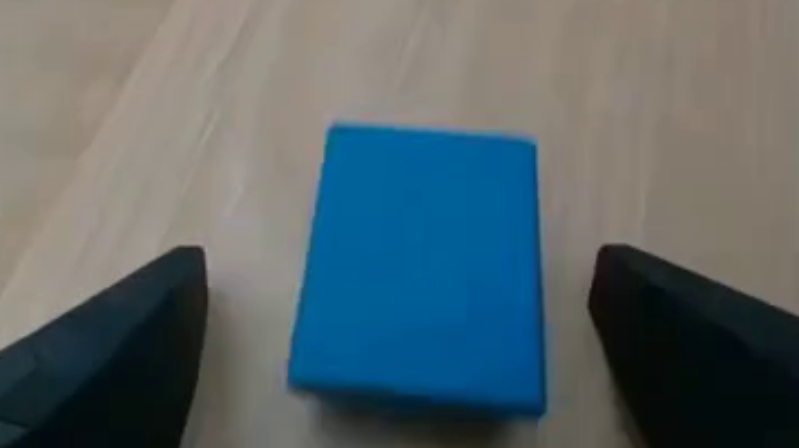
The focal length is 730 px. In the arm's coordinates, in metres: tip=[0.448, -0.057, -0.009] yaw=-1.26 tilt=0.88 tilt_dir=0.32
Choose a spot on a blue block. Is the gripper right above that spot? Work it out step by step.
Blue block: at (418, 270)
Spot straight below the gripper: (396, 287)
Error right in the picture ≈ 0.000 m
Error up in the picture ≈ -0.009 m, after correcting for the viewing angle (in raw pixels, the point is above the landing spot)
Picture right, in the arm's axes = (cos(yaw), sin(yaw)) = (cos(-1.26), sin(-1.26)) = (0.306, -0.952)
Picture up, in the arm's axes = (-sin(yaw), cos(yaw)) = (0.952, 0.306)
Move = error right × picture right + error up × picture up = 0.000 × (0.306, -0.952) + (-0.009) × (0.952, 0.306) = (-0.009, -0.003) m
Goal = tip + move = (0.448, -0.057) + (-0.009, -0.003) = (0.439, -0.060) m
Length of the move = √((-0.009)² + (-0.003)²) = 0.009 m
Lined up (within 0.02 m)? 0.009 < 0.02, so yes
